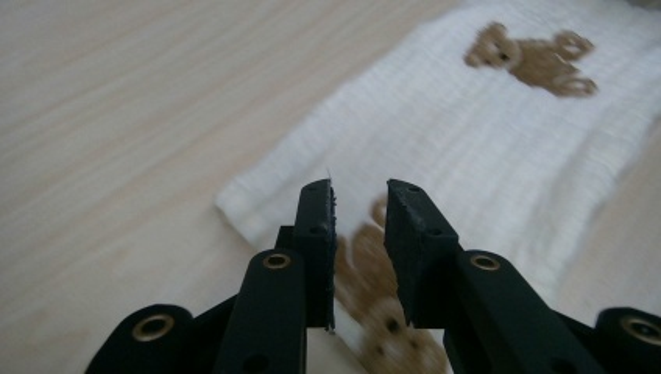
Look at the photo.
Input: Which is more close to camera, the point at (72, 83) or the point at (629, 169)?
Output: the point at (629, 169)
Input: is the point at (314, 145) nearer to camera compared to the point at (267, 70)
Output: yep
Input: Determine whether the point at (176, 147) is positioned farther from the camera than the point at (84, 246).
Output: yep
